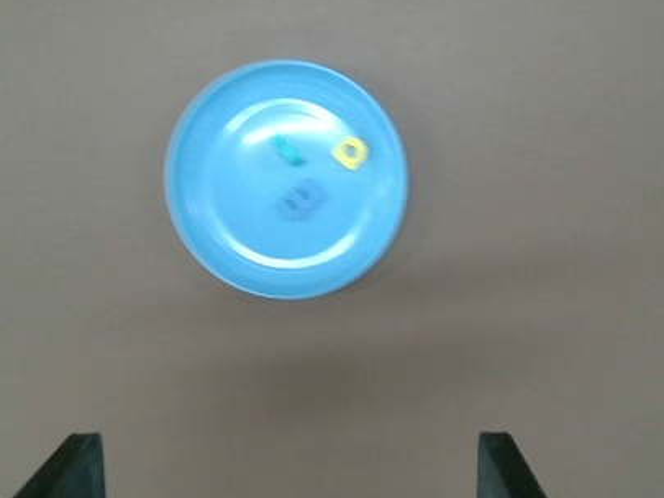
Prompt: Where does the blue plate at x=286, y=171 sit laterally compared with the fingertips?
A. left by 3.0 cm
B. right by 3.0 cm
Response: A

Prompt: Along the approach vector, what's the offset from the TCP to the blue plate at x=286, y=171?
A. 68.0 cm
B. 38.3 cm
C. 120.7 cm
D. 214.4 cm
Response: B

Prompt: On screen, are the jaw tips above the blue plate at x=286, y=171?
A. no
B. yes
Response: A

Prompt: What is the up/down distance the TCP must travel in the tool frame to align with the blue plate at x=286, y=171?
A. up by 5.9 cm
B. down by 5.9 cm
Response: A

